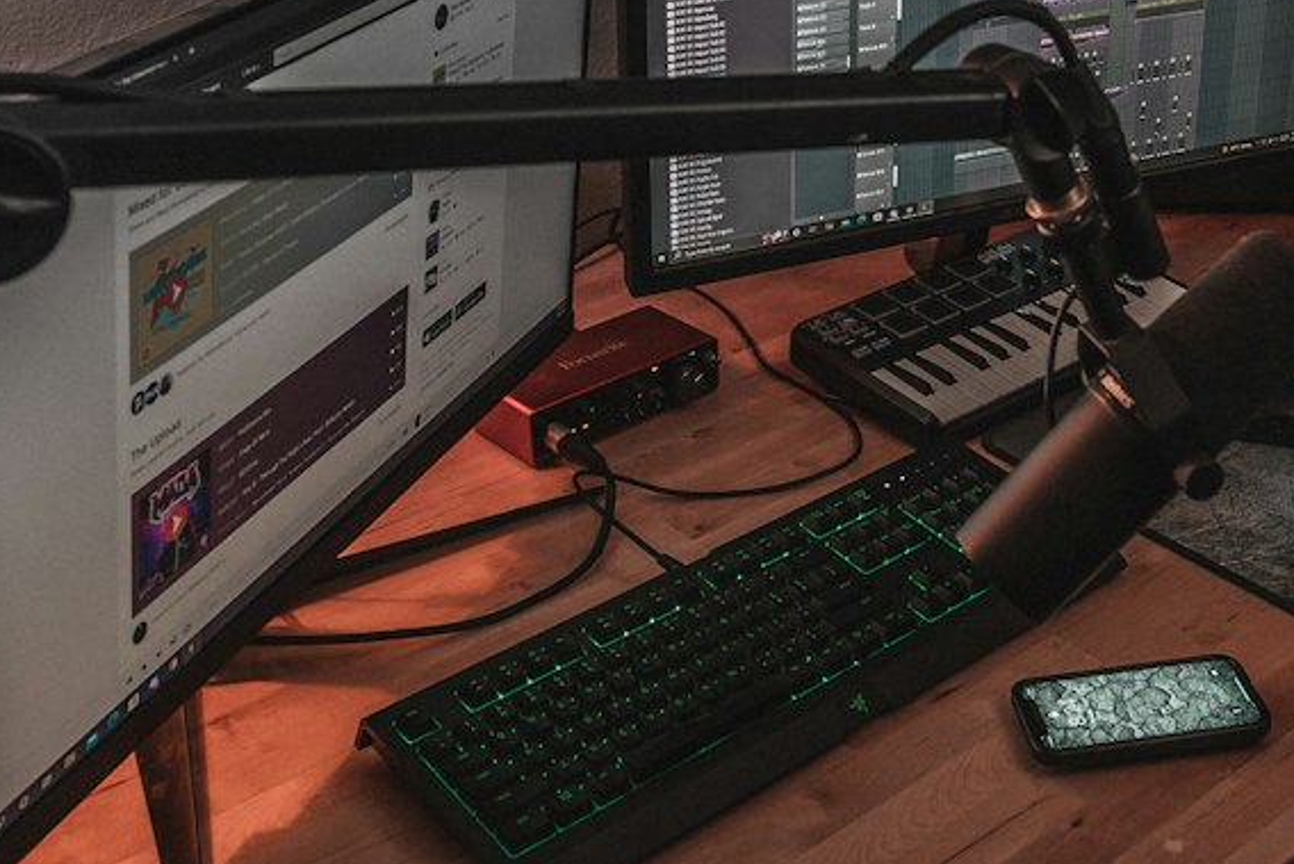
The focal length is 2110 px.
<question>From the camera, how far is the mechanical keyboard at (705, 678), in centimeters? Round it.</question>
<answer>114 cm</answer>
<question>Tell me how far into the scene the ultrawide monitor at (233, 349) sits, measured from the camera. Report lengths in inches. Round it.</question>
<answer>40 in</answer>
